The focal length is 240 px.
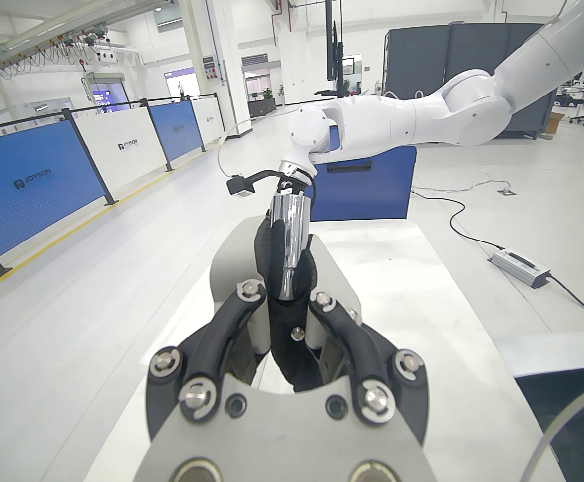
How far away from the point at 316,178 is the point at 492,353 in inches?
24.96

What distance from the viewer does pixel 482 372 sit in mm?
348

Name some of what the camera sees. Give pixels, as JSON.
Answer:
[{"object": "black cable lock", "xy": [289, 324]}]

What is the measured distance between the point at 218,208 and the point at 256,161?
1.850m

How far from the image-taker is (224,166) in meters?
4.119

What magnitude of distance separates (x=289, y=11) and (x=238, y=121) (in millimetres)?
3714

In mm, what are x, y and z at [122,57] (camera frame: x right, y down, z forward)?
(-4382, -4767, 5671)

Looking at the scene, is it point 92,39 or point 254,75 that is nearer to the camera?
point 92,39

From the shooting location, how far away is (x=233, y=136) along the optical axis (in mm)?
6323

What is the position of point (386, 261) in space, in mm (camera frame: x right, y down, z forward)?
(241, 52, 602)

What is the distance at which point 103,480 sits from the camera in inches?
10.65

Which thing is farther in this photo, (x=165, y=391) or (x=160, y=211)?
(x=160, y=211)

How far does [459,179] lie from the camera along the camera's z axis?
8.403ft

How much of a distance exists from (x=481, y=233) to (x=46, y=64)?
804.5cm

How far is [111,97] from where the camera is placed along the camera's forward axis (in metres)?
5.573

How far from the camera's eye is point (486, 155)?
3134 mm

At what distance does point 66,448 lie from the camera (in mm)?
788

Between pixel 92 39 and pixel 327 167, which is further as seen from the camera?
pixel 92 39
